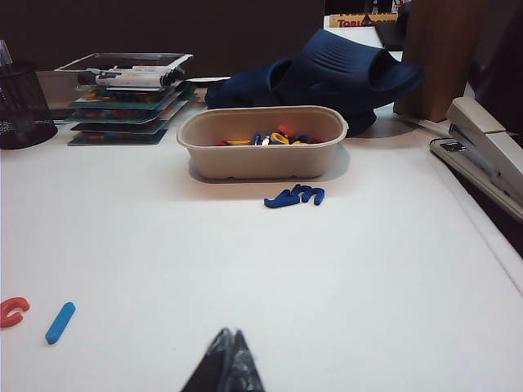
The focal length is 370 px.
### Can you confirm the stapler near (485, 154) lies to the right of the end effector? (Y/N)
Y

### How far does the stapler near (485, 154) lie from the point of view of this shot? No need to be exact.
38 cm

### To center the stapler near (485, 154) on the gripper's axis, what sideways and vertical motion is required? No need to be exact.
22 cm to the right; 8 cm down

